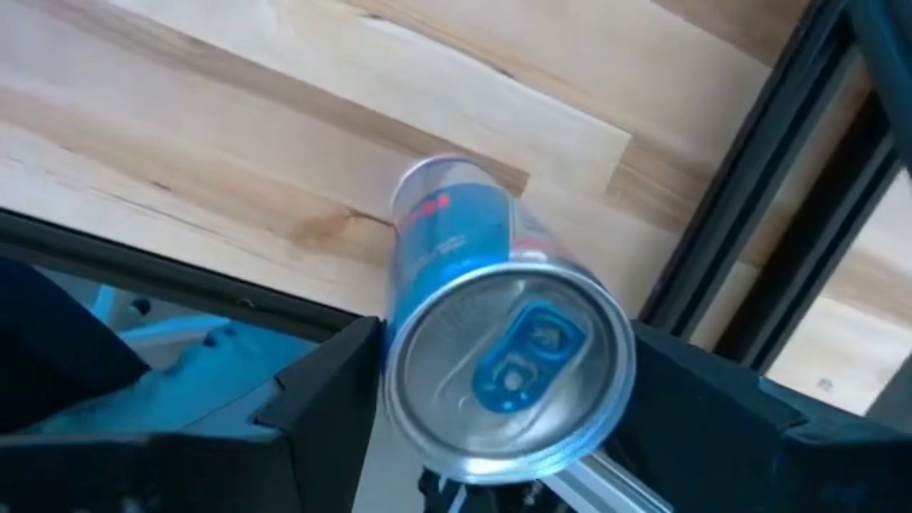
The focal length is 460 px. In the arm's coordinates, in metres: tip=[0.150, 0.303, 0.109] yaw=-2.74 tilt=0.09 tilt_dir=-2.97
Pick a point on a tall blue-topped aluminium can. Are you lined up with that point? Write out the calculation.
Tall blue-topped aluminium can: pixel (508, 346)
Spot straight below the gripper: (509, 336)
Error right in the picture ≈ -0.003 m
Error up in the picture ≈ 0.004 m
Picture right, in the arm's axes = (cos(yaw), sin(yaw)) = (cos(-2.74), sin(-2.74)) = (-0.920, -0.391)
Picture up, in the arm's axes = (-sin(yaw), cos(yaw)) = (0.391, -0.920)
Move = error right * picture right + error up * picture up = -0.003 * (-0.920, -0.391) + 0.004 * (0.391, -0.920) = (0.004, -0.003) m
Goal = tip + move = (0.150, 0.303) + (0.004, -0.003) = (0.154, 0.300) m
Length of the move = sqrt(0.004^2 + (-0.003)^2) = 0.005 m
Lined up (within 0.02 m)? 0.005 < 0.02, so yes
